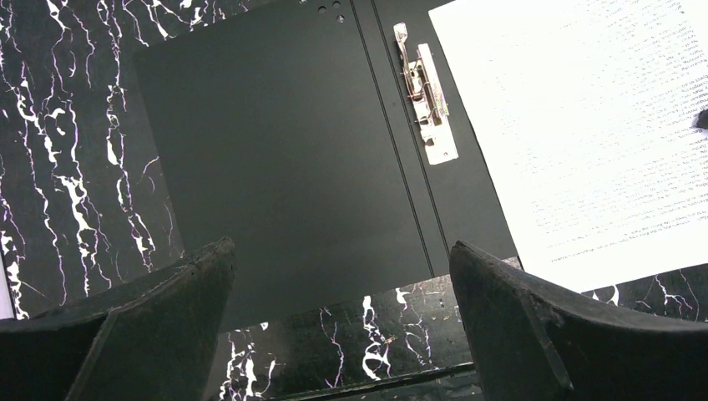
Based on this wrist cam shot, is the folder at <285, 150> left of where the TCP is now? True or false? true
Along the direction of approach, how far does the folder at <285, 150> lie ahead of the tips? 18.7 cm
